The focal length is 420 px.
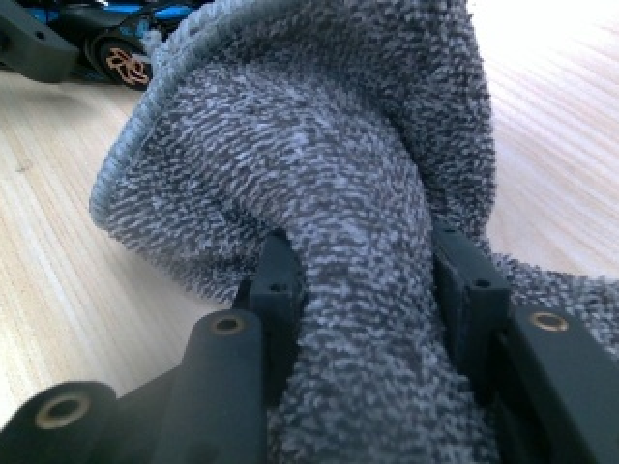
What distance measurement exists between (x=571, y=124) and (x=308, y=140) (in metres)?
0.114

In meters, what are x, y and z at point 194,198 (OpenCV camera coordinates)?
(-0.025, -0.007, 0.093)

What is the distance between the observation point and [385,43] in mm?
84

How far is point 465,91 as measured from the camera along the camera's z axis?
0.087m

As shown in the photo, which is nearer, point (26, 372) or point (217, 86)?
point (217, 86)

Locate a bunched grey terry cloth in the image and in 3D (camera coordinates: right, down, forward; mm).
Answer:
[322,136], at (3, -19, 85)

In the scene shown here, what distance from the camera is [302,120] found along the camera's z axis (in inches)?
3.40

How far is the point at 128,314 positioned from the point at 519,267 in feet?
0.335

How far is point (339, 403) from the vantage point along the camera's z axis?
0.210 ft

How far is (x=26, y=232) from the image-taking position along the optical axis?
0.441 feet

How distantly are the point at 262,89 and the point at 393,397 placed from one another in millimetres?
65

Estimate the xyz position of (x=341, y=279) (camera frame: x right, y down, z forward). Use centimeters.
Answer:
(0.6, 0.8, 7.4)

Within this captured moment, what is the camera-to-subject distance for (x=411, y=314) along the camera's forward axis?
0.241 ft

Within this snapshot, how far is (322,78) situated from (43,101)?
135 mm

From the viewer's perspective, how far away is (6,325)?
118mm

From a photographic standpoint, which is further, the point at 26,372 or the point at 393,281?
the point at 26,372

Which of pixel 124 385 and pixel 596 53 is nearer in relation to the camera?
pixel 124 385

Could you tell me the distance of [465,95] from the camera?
0.087 m
